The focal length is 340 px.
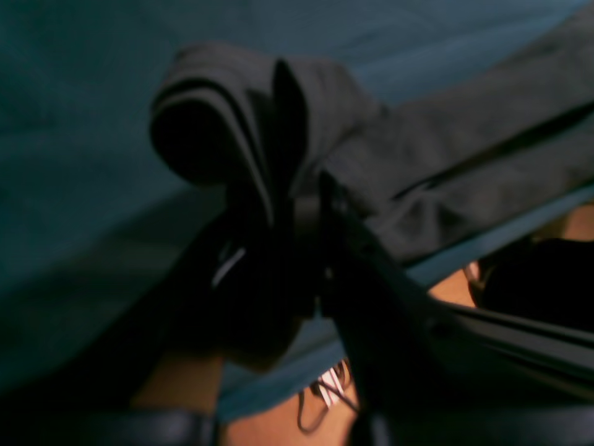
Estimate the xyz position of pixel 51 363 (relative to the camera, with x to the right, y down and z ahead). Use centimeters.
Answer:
(-13.1, 7.5, 17.5)

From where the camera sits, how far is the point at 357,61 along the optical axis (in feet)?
0.78

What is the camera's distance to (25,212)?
0.573ft

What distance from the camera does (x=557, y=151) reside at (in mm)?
288

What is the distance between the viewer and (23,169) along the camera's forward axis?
0.575ft

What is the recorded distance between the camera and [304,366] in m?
0.22

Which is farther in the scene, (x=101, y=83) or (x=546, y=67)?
(x=546, y=67)

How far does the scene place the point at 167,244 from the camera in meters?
0.20

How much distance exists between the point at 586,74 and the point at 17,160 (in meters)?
0.44

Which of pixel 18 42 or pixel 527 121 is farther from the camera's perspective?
pixel 527 121

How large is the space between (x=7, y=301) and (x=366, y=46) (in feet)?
0.88

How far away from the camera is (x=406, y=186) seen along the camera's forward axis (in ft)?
0.78

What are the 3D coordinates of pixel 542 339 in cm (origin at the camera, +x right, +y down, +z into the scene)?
(20.5, 9.7, 27.8)

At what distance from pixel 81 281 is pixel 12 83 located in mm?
111

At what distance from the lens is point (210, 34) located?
0.21m

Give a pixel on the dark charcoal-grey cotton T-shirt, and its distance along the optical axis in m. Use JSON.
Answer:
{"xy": [486, 154], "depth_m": 0.267}

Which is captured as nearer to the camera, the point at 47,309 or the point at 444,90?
the point at 47,309

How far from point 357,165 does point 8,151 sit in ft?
0.65
